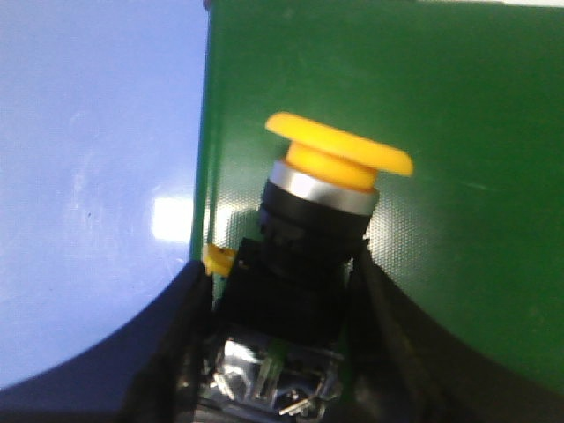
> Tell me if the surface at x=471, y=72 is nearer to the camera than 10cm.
no
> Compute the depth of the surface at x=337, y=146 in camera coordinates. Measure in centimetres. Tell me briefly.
Looks like 10.5cm.
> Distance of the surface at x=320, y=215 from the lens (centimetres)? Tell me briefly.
10.5cm, roughly.
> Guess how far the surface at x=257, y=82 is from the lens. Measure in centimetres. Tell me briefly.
Maybe 15.3cm.
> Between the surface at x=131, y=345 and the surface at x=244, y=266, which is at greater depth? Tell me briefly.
The surface at x=244, y=266 is further away.
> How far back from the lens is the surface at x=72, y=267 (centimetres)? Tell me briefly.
Estimated at 21.7cm.
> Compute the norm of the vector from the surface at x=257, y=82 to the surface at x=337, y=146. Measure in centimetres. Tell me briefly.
I get 5.9cm.
